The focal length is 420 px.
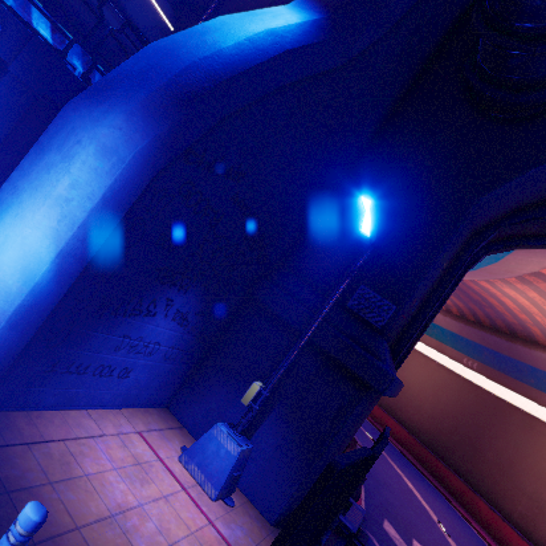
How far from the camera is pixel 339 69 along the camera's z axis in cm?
811

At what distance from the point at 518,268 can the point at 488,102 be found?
34.7 feet

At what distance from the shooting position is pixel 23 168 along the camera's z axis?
16.3 ft

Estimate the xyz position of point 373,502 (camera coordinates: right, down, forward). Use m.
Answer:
(3.49, 8.30, 17.15)

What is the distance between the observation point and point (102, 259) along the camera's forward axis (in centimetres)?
594

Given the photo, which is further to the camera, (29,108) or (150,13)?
(150,13)

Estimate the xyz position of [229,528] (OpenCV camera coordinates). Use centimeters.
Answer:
(-84, 448, 802)

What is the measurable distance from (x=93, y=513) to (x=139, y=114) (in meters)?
5.30

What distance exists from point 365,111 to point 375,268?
12.1 feet

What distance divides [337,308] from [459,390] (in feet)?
103

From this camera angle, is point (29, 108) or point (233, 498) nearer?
point (29, 108)

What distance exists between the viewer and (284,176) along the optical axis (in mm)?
8745

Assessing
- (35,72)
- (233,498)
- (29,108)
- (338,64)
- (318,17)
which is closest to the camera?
(35,72)

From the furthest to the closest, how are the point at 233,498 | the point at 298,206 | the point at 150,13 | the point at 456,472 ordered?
1. the point at 456,472
2. the point at 150,13
3. the point at 298,206
4. the point at 233,498

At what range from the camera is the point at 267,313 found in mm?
10397

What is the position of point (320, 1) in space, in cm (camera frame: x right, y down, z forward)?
(82, -484, 724)

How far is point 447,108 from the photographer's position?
35.6 feet

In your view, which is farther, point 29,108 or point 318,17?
point 318,17

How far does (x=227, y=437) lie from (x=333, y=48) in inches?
295

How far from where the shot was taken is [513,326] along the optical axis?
31635mm

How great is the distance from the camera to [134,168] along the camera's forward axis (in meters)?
5.04

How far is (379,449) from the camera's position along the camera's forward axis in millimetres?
7263

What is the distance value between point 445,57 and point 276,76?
23.6 feet
